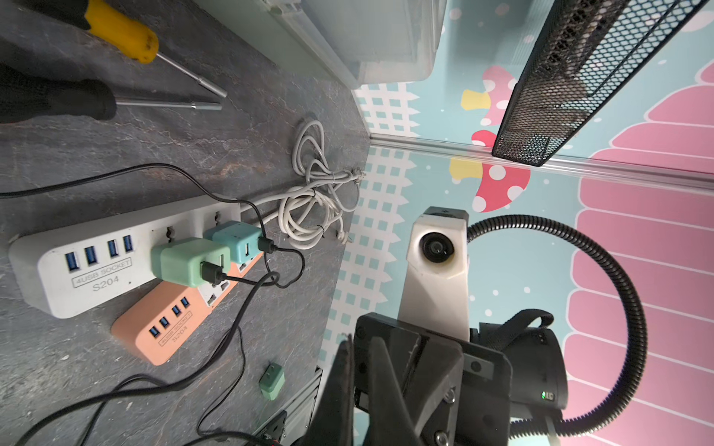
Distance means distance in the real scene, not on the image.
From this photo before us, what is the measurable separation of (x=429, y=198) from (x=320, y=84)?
0.489 meters

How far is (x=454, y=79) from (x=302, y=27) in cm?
45.9

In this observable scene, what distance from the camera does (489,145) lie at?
763mm

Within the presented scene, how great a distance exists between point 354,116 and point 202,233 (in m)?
0.514

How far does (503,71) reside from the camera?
19.88 inches

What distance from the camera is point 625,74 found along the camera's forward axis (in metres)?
0.236

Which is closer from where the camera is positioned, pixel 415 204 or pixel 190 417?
pixel 190 417

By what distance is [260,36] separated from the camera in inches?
10.05

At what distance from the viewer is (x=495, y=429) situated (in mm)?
153

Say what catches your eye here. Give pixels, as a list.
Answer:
- black cable (265, 244)

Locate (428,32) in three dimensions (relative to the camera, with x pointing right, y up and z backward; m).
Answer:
(0.062, 0.157, -0.227)

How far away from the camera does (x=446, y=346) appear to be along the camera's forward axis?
0.493ft

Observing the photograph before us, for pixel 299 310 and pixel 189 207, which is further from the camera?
pixel 299 310

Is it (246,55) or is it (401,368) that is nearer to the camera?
(401,368)

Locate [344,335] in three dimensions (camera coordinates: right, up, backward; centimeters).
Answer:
(-4.8, -35.2, -78.9)

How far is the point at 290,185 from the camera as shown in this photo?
0.435m

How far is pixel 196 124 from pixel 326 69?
5.97 inches

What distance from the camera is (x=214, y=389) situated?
1.145 feet
